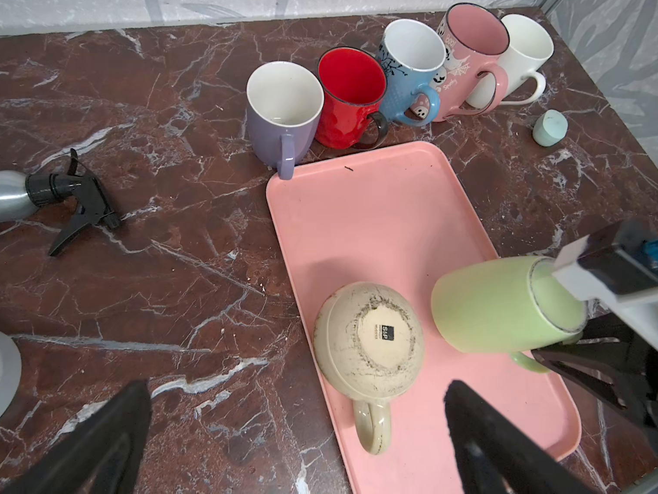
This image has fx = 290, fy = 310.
Q: Suppose the frame gets spun around a half turn. Would the green mug then be to the left or right of the handle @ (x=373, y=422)?
A: Left.
Q: To crop this photo so the handle is cut out but the green mug stays in, which side should be trimmed: right or left?
A: Left.
